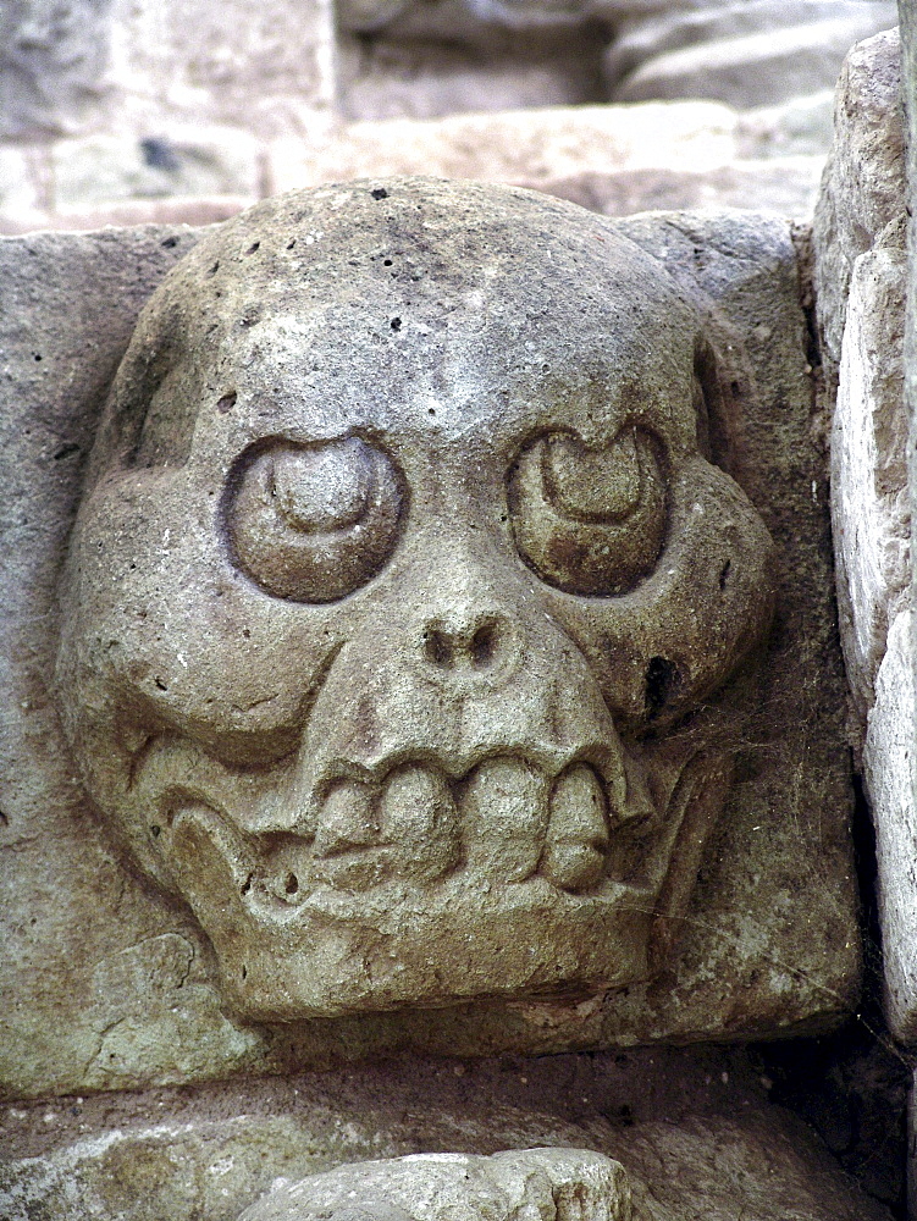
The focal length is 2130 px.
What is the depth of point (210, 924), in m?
1.327
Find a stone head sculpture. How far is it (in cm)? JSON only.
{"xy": [412, 601], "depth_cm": 125.3}
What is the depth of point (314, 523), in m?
1.274
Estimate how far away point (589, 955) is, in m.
1.257
